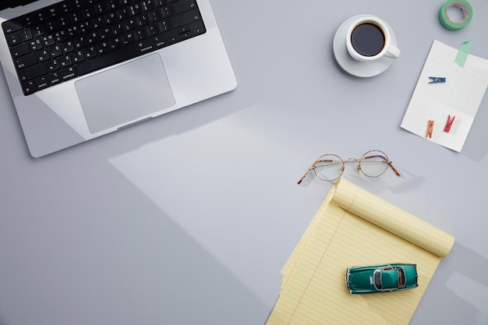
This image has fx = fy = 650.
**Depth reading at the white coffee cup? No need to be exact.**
93cm.

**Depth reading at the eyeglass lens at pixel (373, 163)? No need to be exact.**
96cm.

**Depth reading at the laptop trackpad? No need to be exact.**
95cm.

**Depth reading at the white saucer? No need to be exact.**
95cm.

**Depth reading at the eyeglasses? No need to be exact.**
97cm.

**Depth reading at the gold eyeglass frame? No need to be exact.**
96cm.

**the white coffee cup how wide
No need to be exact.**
8cm.

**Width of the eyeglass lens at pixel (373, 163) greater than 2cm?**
Yes.

